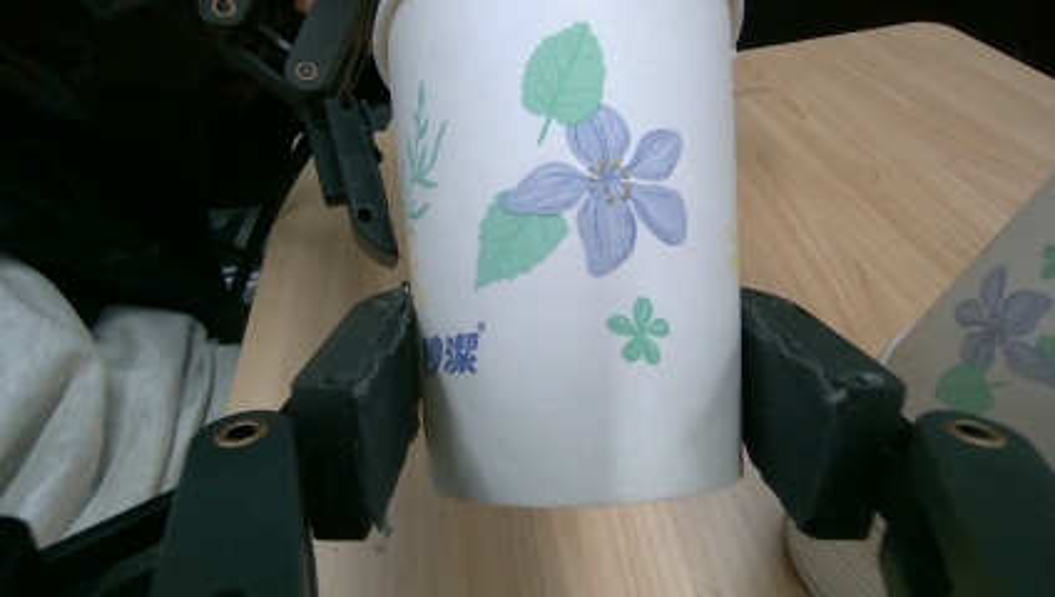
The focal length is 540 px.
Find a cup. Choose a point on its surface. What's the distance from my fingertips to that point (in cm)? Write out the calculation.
Where the fingertips would meet: pixel (569, 329), depth: about 11.2 cm
Cup: pixel (573, 249), depth: about 7.5 cm
Forward = object depth - fingertip depth = 7.5 - 11.2 = -3.7 cm
Right of the fingertips: about -0.2 cm
Down from the fingertips: about -1.3 cm
Total distance = sqrt(forward^2 + right^2 + down^2) = sqrt((-3.7)^2 + (-0.2)^2 + (-1.3)^2) = 3.9 cm
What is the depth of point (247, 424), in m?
0.065
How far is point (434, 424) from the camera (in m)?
0.087
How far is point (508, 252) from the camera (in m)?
0.076
